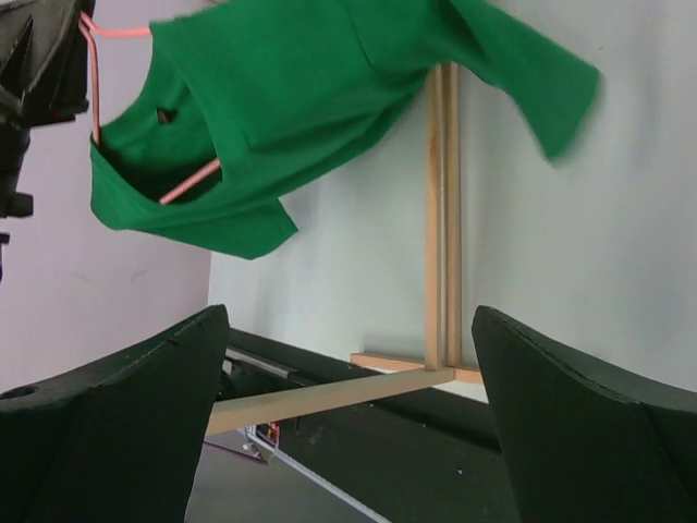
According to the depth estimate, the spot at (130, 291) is 82.6 centimetres from the camera.
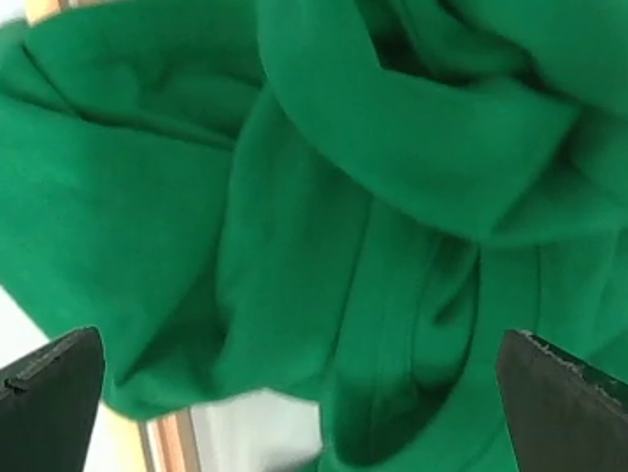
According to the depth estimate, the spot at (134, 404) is 24.3 centimetres from the camera.
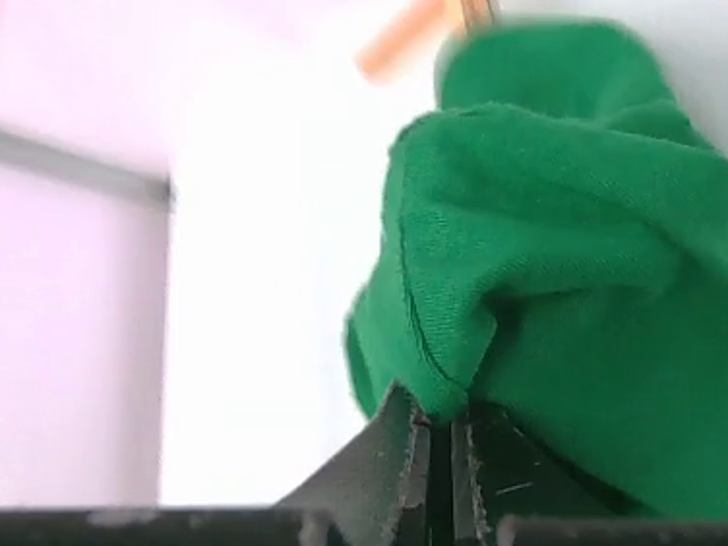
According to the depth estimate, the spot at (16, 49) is 81.3 centimetres from the camera.
